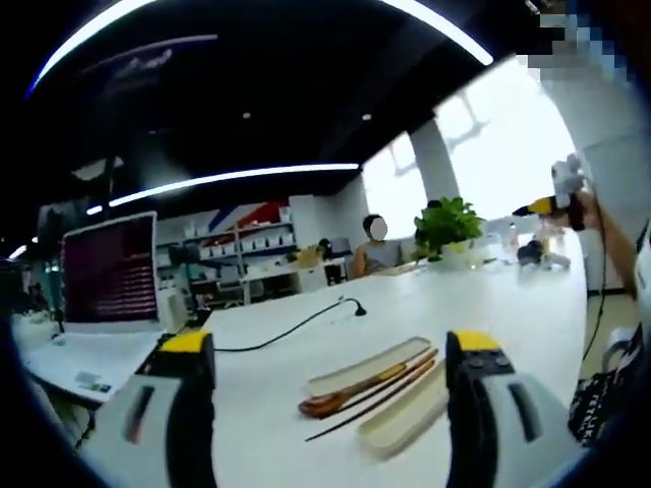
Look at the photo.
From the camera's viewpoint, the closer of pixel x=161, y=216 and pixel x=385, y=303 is pixel x=385, y=303.
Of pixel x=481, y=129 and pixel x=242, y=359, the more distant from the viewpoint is pixel x=481, y=129.
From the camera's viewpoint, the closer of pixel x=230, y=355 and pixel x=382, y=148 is pixel x=230, y=355.
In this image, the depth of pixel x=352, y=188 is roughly 5.00 meters.
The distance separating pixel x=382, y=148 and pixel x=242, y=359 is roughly 4.05 meters.
